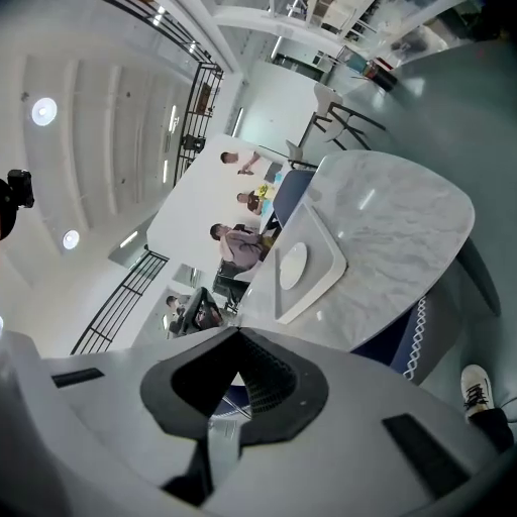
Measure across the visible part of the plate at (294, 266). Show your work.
Real size ≈ 15.4 cm
Opposite edges: (285, 288), (300, 242)
Size in the image = √((300 - 285)² + (288 - 242)²) = 48 px
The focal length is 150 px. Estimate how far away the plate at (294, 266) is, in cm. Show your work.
Depth = focal length × real size / size in the image = 150 × 15.4 / 48 = 48.1 cm
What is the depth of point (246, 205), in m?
3.07
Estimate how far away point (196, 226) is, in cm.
369.6
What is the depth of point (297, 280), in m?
0.40
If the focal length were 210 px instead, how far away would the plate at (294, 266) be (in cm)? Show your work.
Depth = focal length × real size / size in the image = 210 × 15.4 / 48 = 67.4 cm
